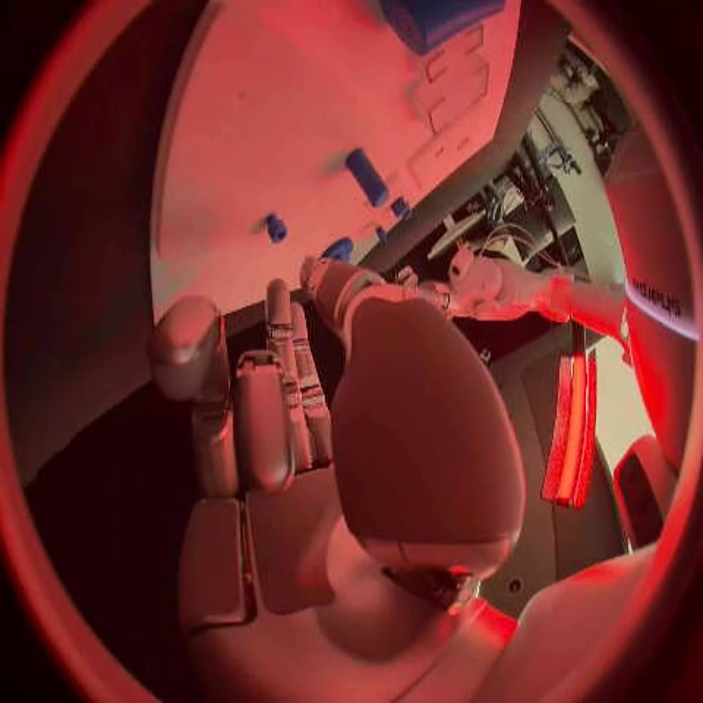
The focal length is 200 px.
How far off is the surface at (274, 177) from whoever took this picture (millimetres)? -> 99
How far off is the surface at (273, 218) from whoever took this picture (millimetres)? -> 125
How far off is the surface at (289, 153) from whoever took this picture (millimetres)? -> 90
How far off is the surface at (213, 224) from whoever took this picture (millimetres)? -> 94
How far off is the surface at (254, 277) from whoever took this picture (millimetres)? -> 194
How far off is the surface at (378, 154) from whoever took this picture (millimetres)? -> 141
